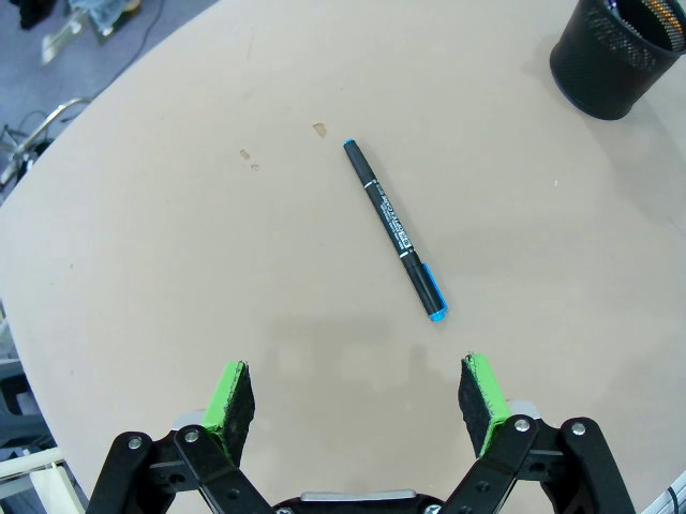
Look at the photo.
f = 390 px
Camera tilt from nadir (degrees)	11
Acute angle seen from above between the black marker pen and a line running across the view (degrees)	64
